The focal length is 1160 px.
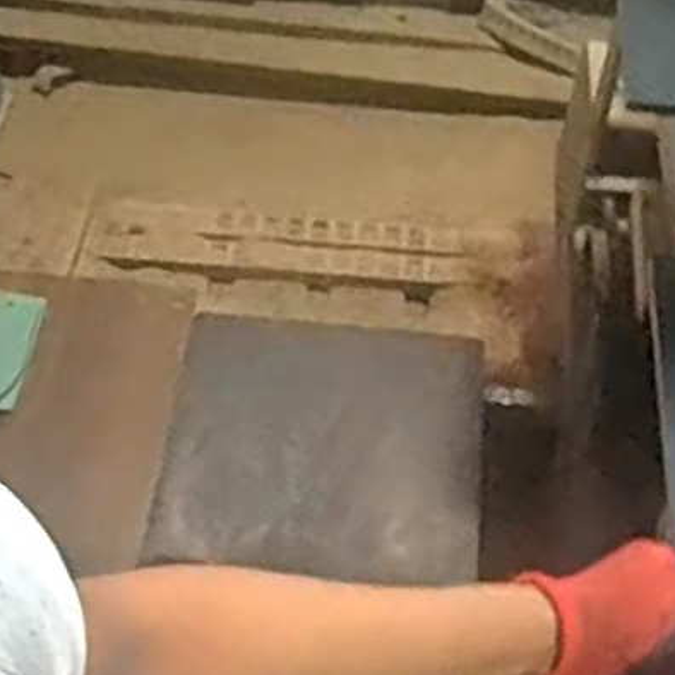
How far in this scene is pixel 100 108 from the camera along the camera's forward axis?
214.7 centimetres

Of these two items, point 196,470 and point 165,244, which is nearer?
point 196,470

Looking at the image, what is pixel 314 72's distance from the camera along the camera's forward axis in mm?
2152

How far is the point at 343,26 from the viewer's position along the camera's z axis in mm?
2152

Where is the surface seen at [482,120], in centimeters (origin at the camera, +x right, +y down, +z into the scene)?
(26.5, -39.8, 211.8)

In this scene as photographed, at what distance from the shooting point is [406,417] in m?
1.425

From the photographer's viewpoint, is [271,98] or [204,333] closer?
[204,333]

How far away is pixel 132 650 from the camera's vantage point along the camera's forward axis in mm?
457

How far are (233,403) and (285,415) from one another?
0.065m

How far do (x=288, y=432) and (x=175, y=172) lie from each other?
0.898 m

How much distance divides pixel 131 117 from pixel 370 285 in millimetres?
640

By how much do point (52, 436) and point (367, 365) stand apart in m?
0.397

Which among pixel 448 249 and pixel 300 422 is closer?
pixel 300 422

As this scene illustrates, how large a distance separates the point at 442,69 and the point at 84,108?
66.9 centimetres

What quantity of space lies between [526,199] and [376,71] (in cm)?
37.3

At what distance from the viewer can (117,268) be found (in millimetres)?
1757

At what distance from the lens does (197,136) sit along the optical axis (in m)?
2.167

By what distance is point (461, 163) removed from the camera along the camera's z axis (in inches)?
82.01

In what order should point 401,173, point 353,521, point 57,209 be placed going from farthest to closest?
1. point 401,173
2. point 57,209
3. point 353,521

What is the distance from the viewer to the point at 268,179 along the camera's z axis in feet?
7.092

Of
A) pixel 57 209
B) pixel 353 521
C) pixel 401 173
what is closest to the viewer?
pixel 353 521

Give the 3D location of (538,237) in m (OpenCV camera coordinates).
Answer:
(0.327, -0.163, 1.878)

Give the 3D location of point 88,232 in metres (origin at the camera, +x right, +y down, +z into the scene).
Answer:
(-0.385, -0.163, 1.790)
